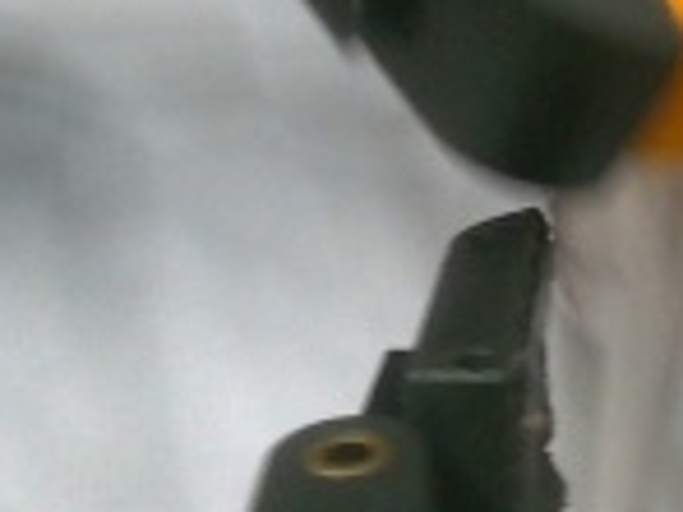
Distance of point 154,76 from the lens?
1: 55.1 cm
2: 33.7 cm
=> 2
how far point 11,6 from point 269,182
1: 13.2 cm
2: 7.9 cm
3: 22.1 cm
4: 36.9 cm
=> 1
Which has more distance from the camera: point 149,422 or point 66,163?
1: point 66,163
2: point 149,422
=> 1
What's the range from the camera to point 242,343?
1: 37.6 cm
2: 26.4 cm
3: 53.6 cm
=> 2
How far is point 11,6 from me, looking through this camera?
1: 72.3 cm
2: 37.2 cm
=> 2
Of point 269,182 and point 29,16, which has the smaller depth?
1: point 29,16
2: point 269,182
=> 2
How far is point 242,343 located from point 66,163?
1: 3.6 cm
2: 5.7 cm
3: 2.3 cm
4: 9.0 cm
=> 4
Point 149,422 and point 29,16: distance?
1: 17.5 cm
2: 28.3 cm
=> 1
